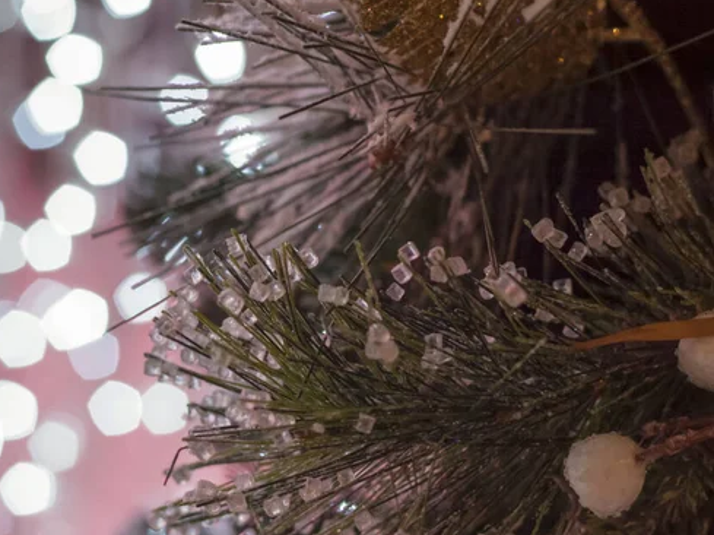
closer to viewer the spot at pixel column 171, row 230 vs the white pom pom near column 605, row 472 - the white pom pom near column 605, row 472
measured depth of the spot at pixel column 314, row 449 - 26.2 cm
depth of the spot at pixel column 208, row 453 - 26.8 cm
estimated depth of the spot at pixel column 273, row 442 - 26.3 cm
